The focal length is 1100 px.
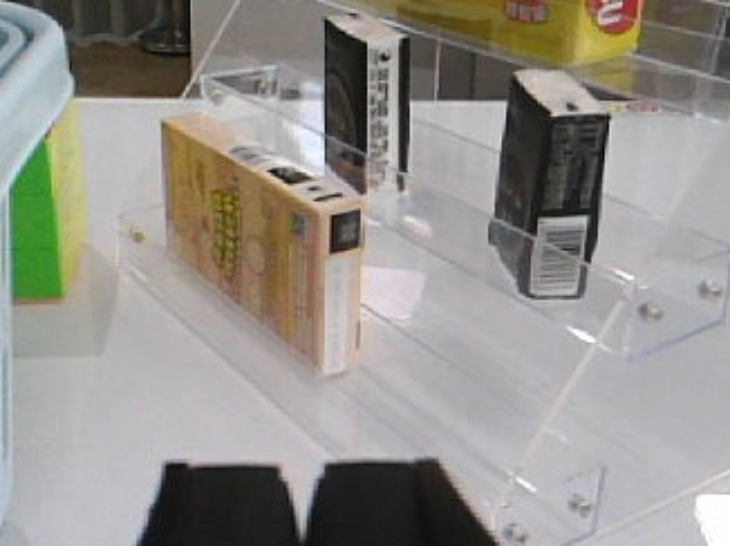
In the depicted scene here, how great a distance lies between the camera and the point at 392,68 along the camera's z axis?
19.26 inches

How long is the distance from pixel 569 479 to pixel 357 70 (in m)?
0.197

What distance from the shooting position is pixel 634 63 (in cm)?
46.8

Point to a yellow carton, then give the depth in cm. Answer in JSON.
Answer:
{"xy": [260, 242], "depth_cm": 51.5}

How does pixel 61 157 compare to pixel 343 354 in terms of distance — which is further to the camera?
pixel 61 157

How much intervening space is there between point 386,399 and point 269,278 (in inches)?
3.09

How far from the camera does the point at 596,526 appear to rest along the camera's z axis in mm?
423

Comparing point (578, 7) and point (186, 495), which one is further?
point (578, 7)

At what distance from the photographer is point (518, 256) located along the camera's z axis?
41.7cm

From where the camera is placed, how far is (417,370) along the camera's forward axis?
1.709ft

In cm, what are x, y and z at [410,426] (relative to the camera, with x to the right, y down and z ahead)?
(1.9, 6.6, 47.8)

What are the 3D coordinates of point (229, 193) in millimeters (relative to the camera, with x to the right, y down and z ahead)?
(-66, -39, 530)

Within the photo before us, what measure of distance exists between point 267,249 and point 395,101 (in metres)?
0.090

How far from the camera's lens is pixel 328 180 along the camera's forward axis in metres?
0.533

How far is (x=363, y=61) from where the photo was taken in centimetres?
48.4

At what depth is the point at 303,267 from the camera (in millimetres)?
489

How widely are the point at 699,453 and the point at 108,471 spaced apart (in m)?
0.243

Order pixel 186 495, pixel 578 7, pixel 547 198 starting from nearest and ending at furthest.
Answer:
pixel 186 495, pixel 547 198, pixel 578 7
